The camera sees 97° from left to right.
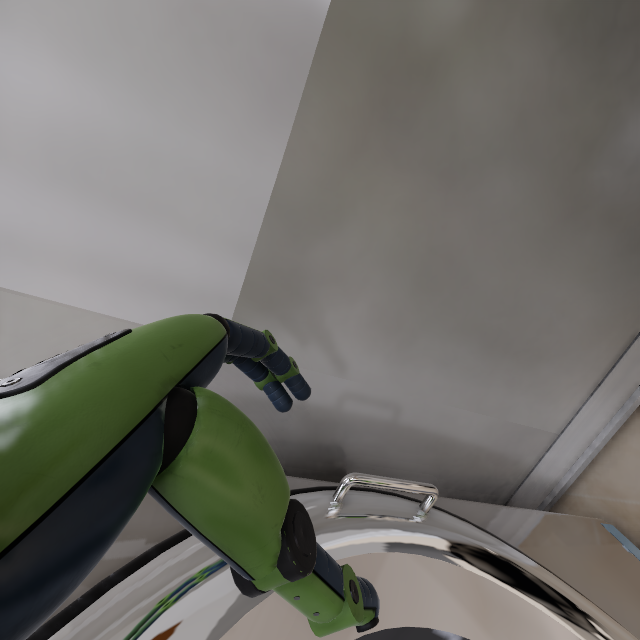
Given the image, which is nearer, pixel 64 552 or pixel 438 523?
pixel 64 552

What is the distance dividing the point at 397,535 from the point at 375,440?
22.1 centimetres

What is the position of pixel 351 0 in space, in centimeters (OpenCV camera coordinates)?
(2.9, -29.9, 26.5)

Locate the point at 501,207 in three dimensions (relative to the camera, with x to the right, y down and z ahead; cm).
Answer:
(23.3, -14.5, 36.4)

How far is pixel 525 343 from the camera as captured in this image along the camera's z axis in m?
0.455

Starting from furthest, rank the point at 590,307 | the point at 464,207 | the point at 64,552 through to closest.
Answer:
1. the point at 590,307
2. the point at 464,207
3. the point at 64,552

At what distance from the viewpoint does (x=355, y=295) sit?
37.4cm

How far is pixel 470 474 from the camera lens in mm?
552

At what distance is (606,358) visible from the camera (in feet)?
1.641

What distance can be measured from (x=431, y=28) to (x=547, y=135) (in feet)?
0.610

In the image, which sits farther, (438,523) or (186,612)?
(438,523)

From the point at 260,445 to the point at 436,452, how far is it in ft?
1.729

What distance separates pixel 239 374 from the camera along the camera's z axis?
38.6cm

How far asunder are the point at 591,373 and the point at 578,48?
0.485 meters

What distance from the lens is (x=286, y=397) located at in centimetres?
21.1

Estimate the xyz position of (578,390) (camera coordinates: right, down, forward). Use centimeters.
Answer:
(47.3, 12.9, 51.8)

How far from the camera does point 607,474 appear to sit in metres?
0.539

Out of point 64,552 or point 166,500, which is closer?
point 64,552

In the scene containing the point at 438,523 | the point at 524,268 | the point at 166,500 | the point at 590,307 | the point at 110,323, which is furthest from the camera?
the point at 590,307

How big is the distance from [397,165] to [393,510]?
0.366m

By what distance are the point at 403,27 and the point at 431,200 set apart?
0.545 ft

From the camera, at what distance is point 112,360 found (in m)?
0.066

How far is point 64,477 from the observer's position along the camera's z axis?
0.045 meters
